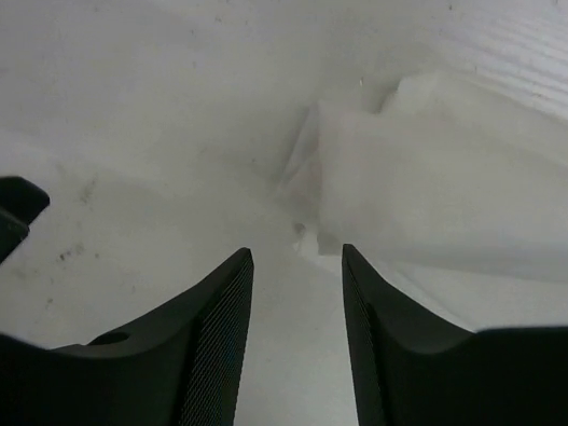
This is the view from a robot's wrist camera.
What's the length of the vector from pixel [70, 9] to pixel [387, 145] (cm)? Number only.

19

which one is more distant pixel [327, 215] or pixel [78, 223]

pixel [78, 223]

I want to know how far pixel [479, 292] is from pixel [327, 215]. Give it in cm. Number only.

8

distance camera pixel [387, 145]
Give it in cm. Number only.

20

